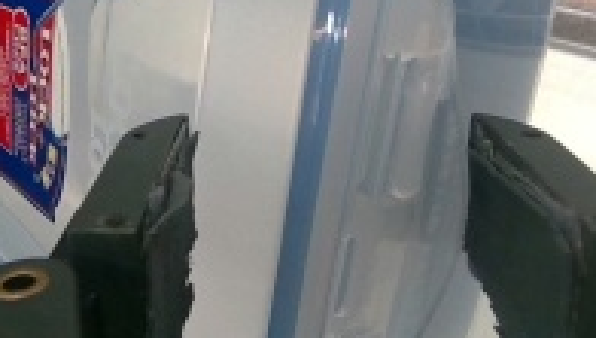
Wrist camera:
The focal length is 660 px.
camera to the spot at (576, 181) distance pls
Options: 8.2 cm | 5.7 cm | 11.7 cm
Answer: 8.2 cm
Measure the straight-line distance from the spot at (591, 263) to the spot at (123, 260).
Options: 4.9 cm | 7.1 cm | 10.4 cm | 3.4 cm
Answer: 4.9 cm
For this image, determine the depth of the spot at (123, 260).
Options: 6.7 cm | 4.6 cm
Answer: 6.7 cm
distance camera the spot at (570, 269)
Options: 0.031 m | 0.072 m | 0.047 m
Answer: 0.072 m
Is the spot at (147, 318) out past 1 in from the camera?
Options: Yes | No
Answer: Yes
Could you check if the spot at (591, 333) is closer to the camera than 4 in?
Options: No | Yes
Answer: Yes
